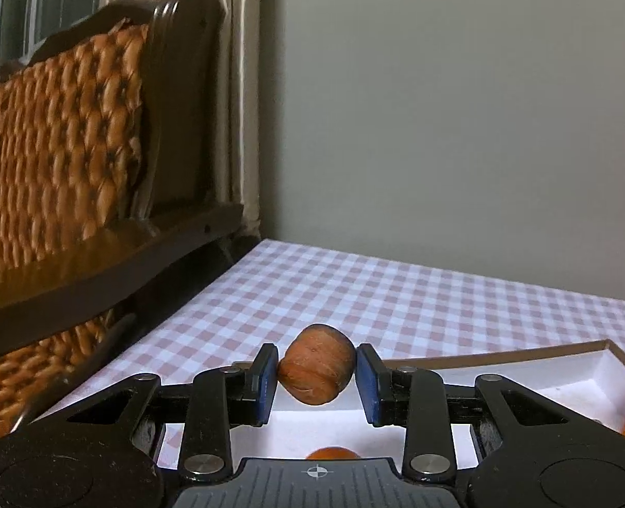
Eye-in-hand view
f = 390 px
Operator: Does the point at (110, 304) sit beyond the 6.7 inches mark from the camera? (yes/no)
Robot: yes
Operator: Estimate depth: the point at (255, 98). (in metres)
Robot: 0.545 metres from the camera.
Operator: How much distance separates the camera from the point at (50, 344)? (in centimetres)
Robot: 54.9 centimetres from the camera.
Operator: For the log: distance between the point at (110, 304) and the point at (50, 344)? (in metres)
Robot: Around 0.345 metres, point to point.
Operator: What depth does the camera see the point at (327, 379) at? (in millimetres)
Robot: Approximately 131 millimetres.
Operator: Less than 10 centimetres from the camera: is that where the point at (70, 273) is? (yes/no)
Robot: no
